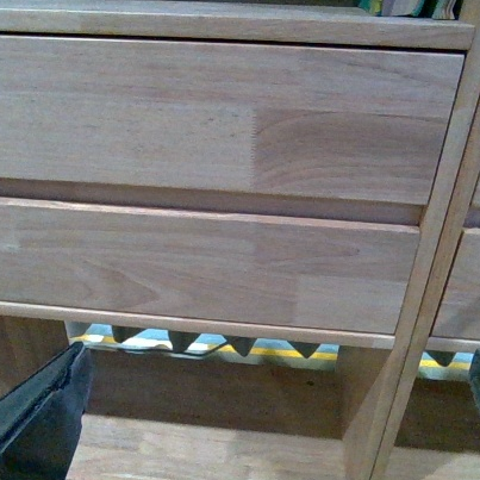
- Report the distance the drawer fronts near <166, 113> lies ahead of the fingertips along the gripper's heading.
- 34.7 cm
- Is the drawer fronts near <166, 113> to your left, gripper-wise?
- Yes
